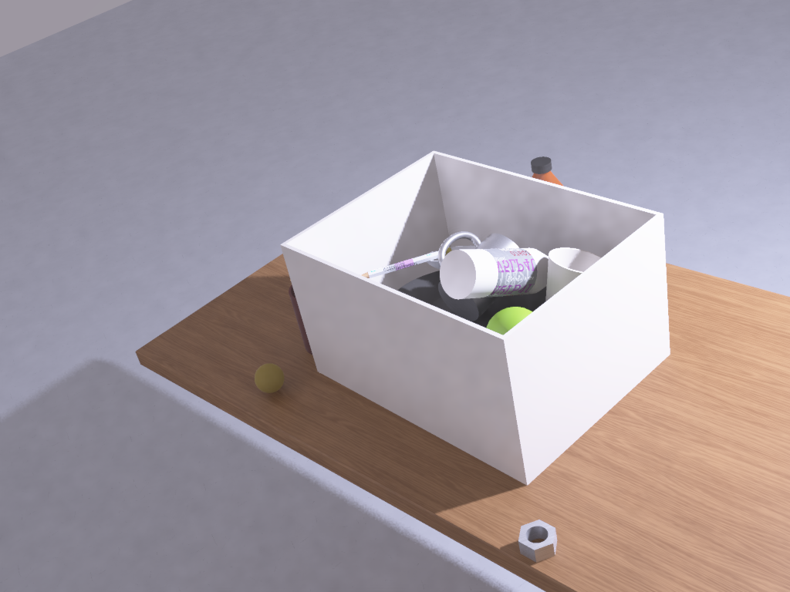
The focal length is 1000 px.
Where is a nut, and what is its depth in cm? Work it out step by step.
Position in the image: (539, 548)
Opposite edges: (531, 522), (544, 559)
Apparent span = sqrt((544 - 531)^2 + (559 - 522)^2) = 39 px
Physical span ≈ 4.3 cm
Distance = focal length * physical span / apparent span = 1000 * 4.3 / 39 = 110.3 cm
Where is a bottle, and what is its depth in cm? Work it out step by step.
Position in the image: (493, 272)
Opposite edges: (493, 249), (494, 296)
Apparent span = sqrt((494 - 493)^2 + (296 - 249)^2) = 47 px
Physical span ≈ 5.7 cm
Distance = focal length * physical span / apparent span = 1000 * 5.7 / 47 = 121.3 cm
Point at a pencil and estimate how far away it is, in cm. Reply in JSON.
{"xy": [403, 264], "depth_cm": 142.5}
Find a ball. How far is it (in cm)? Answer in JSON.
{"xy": [269, 378], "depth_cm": 141.7}
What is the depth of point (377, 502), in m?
2.118
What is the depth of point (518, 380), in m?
1.119
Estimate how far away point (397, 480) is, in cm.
124.5
